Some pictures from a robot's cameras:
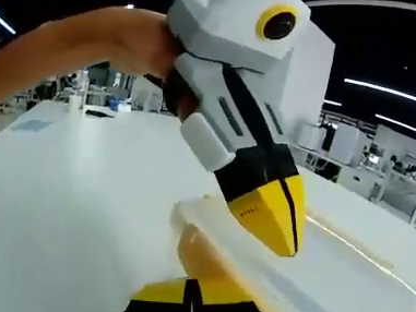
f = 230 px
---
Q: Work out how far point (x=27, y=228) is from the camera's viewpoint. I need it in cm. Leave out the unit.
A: 18.3
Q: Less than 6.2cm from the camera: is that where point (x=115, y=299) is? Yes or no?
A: No
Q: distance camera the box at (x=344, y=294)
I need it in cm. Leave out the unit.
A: 20.6
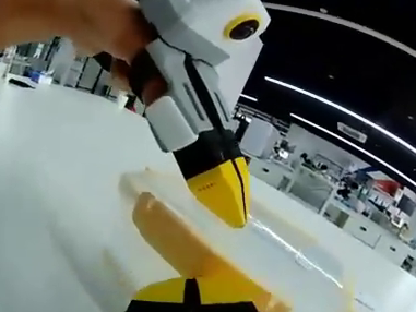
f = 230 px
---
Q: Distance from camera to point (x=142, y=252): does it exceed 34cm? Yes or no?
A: No
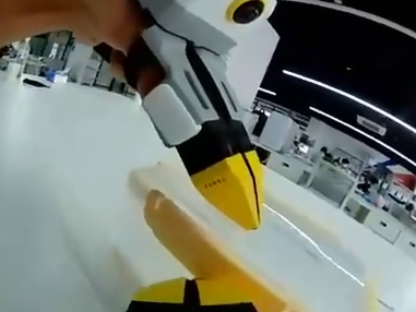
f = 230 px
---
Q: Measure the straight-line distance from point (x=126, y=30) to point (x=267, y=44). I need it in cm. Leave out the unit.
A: 382.5
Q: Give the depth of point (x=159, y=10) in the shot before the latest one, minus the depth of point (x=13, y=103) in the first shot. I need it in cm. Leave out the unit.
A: -382.9
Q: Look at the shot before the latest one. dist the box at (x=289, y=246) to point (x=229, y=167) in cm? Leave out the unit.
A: 33.7
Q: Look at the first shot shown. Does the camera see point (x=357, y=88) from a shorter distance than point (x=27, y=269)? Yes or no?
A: No
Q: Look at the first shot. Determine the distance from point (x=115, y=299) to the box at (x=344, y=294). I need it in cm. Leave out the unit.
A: 25.7
